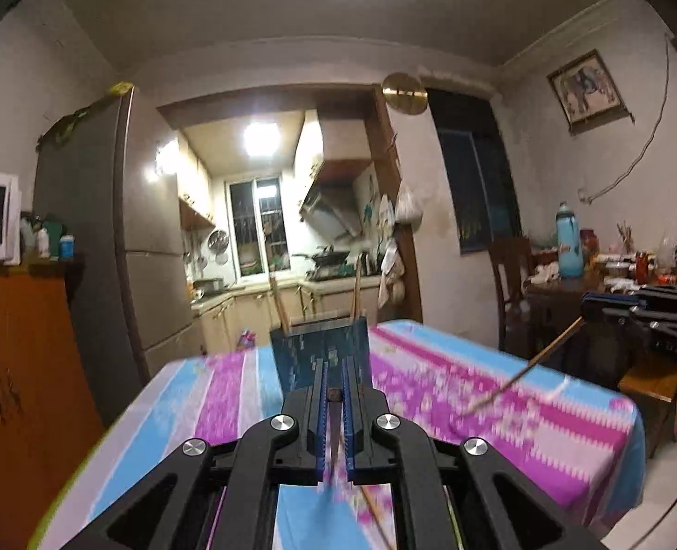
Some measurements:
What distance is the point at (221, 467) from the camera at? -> Roughly 0.06 m.
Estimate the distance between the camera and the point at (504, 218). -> Roughly 2.06 m.
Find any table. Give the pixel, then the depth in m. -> (497, 421), 0.30 m
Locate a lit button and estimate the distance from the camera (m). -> This photo doesn't show any lit button.
